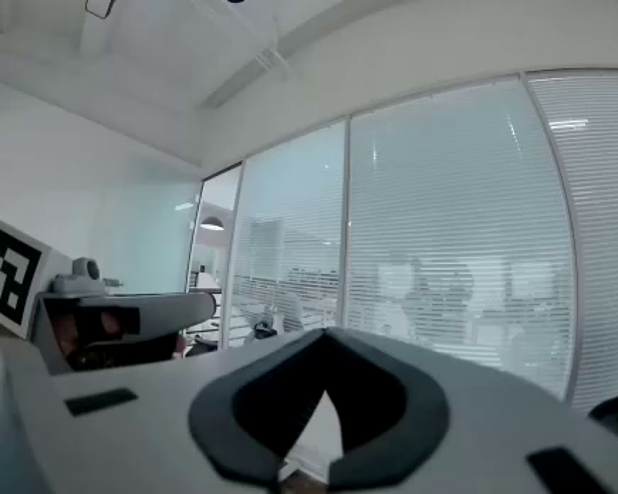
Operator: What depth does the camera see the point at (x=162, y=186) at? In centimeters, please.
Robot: 217.9 centimeters
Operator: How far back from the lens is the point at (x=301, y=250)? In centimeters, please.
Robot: 137.3 centimeters
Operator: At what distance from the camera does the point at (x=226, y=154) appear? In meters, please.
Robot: 2.195 meters
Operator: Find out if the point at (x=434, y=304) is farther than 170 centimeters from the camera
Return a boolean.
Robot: false
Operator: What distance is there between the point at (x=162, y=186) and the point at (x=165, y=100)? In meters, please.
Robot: 1.150 meters
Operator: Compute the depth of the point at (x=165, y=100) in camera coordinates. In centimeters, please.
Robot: 212.4 centimeters
